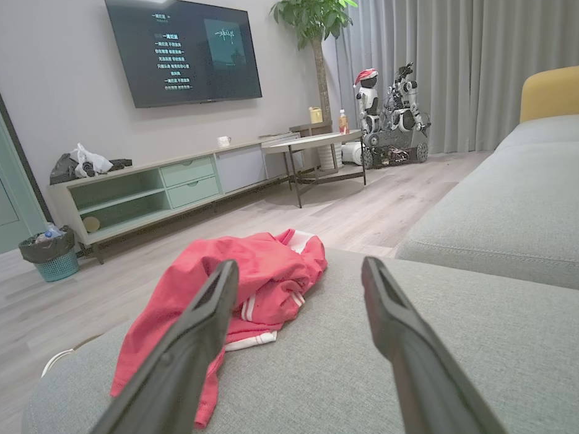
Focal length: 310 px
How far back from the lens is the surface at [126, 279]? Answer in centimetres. Approximately 155.7 cm.
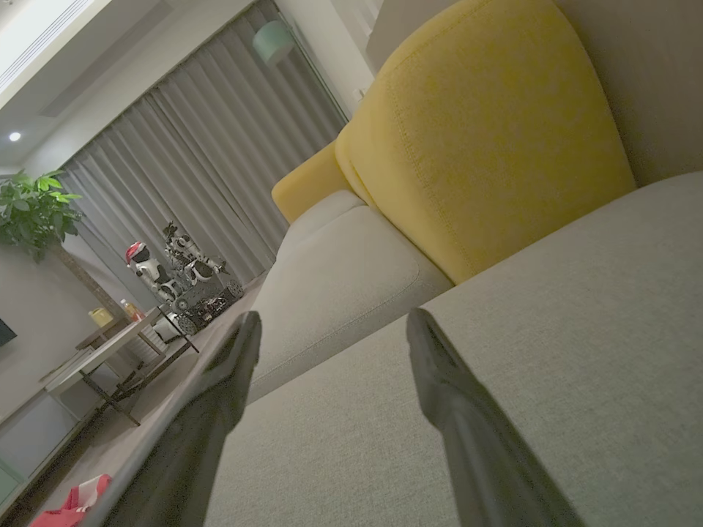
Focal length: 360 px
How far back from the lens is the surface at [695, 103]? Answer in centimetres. Approximately 45.5 cm.
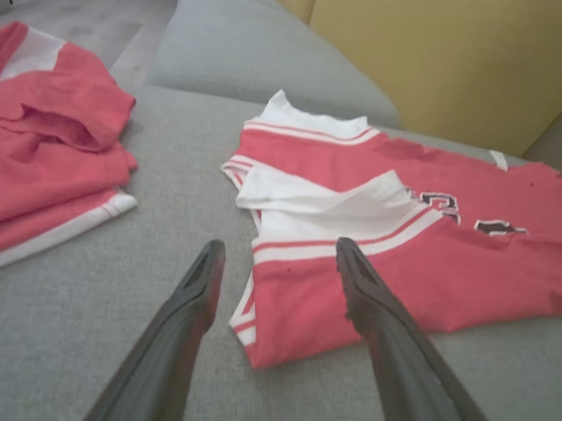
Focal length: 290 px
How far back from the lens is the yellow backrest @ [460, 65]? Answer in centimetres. Approximately 58.3 cm.
